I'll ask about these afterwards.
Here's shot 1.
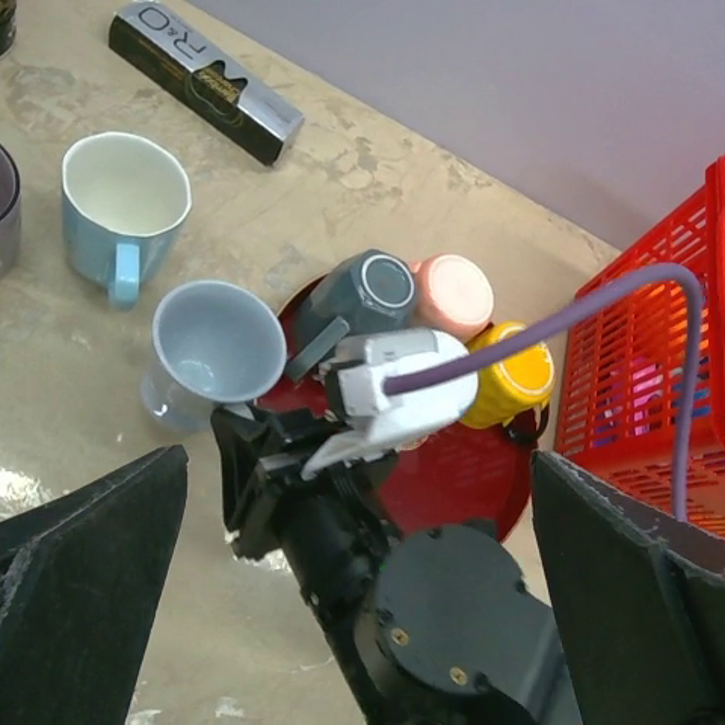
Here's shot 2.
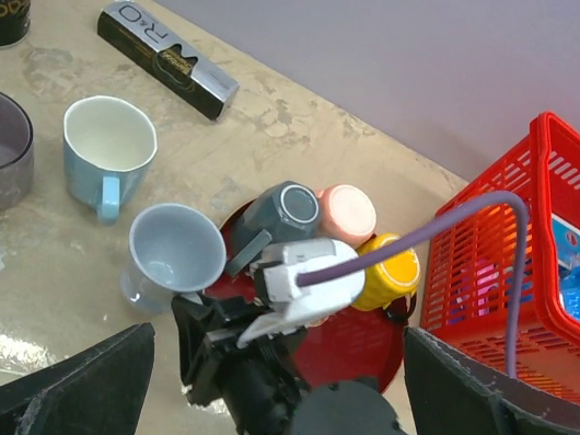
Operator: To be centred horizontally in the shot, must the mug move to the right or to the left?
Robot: right
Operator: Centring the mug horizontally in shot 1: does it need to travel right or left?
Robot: right
